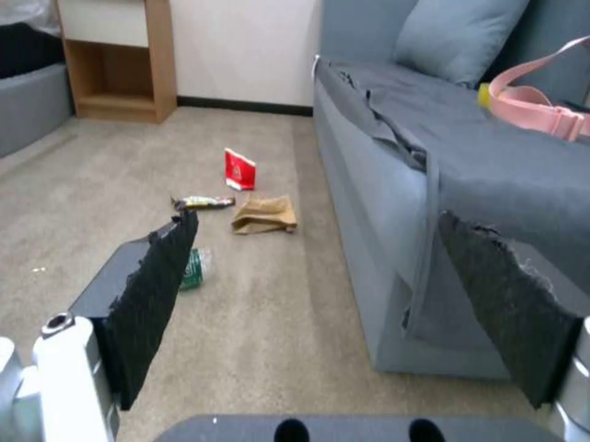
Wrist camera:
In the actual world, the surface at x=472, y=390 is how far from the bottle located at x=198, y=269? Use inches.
23.0 inches
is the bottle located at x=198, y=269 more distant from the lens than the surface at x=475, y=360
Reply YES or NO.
YES
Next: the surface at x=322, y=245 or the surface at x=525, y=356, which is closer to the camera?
the surface at x=525, y=356
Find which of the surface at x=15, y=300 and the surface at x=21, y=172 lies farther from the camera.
the surface at x=21, y=172
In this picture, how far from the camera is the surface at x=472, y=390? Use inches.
22.2 inches
